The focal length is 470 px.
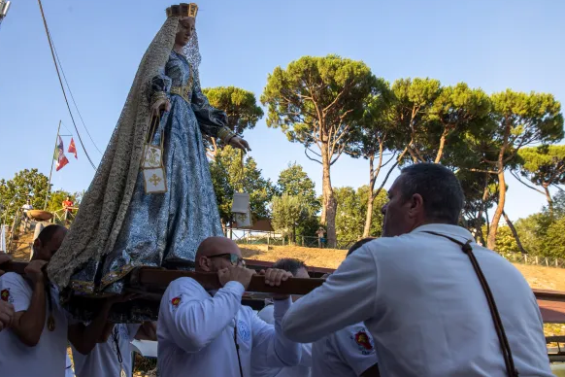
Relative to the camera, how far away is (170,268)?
2.68 metres

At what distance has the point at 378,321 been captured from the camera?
5.03 feet

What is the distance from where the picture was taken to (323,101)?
1083 inches

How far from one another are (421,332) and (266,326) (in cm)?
155

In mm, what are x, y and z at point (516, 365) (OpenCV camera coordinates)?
(703, 531, 1421)

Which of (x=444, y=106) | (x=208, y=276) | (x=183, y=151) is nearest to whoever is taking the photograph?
(x=208, y=276)

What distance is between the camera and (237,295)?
2.09 metres

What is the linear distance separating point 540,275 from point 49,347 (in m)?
25.7

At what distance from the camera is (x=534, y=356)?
146 cm

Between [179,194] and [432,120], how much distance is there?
85.4ft

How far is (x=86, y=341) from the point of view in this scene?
115 inches

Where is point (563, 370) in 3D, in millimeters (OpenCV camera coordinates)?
(4423, 2864, 7466)

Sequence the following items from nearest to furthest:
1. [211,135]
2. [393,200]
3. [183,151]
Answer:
[393,200]
[183,151]
[211,135]

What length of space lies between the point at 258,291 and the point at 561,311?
283 inches

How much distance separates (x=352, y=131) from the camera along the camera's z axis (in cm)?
2829

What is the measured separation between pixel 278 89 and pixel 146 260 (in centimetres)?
2593

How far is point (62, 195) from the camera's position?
1140 inches

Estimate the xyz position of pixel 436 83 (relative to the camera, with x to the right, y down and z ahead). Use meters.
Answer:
(8.59, -5.88, 26.41)

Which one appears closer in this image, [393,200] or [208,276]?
[393,200]

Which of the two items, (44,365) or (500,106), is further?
(500,106)

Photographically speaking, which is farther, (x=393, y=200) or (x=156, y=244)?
(x=156, y=244)

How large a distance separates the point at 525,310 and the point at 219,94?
26.8m

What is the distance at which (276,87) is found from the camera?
90.7 feet
